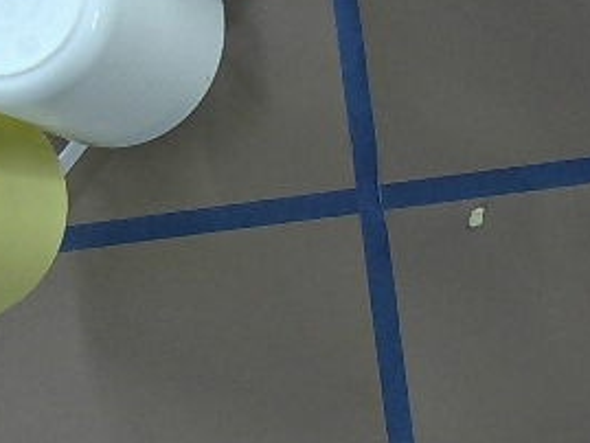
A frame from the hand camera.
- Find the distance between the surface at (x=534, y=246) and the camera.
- 37.6 centimetres.
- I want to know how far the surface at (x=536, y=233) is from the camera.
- 37.6 centimetres.
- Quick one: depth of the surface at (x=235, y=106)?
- 39.5 centimetres.
